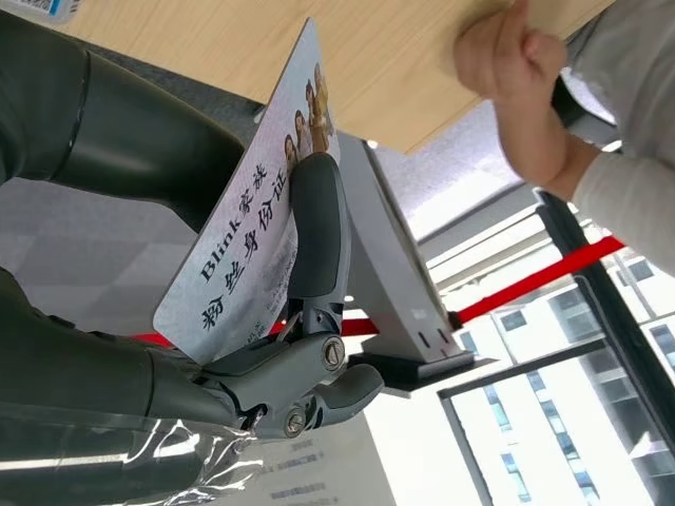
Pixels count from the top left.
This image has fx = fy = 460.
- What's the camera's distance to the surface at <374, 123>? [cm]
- 53.6 centimetres
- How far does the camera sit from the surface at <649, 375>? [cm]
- 294.2 centimetres
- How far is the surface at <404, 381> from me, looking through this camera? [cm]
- 109.6 centimetres
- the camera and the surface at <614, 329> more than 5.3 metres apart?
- no
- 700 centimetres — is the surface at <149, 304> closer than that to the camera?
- yes
